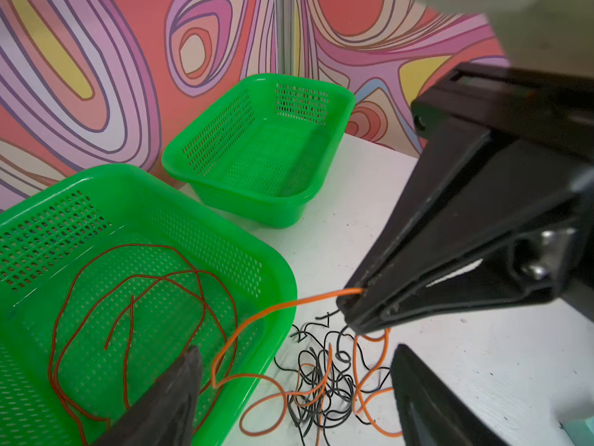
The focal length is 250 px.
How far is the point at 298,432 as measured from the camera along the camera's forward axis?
266 millimetres

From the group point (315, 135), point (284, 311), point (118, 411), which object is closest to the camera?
point (284, 311)

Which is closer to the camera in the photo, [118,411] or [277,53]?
[118,411]

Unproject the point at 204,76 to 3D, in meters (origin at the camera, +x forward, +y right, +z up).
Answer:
(0.490, -0.185, 0.272)

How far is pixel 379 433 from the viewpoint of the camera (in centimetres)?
26.8

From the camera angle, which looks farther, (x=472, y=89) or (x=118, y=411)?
(x=118, y=411)

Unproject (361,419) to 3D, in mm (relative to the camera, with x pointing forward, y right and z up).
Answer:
(274, 70, -200)

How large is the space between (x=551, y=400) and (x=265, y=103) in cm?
68.5

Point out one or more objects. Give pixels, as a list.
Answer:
- orange cable (286,304)
- red cable (158,278)

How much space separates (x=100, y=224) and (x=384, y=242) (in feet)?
1.500

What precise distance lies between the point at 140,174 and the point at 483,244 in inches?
16.30

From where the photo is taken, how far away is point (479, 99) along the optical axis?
3.70 inches

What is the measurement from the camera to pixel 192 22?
1.410 feet

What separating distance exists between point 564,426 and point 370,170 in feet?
1.408

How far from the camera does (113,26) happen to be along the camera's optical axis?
344mm

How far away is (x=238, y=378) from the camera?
0.706 ft

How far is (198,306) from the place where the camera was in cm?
34.2

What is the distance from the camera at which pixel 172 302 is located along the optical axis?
0.345 meters
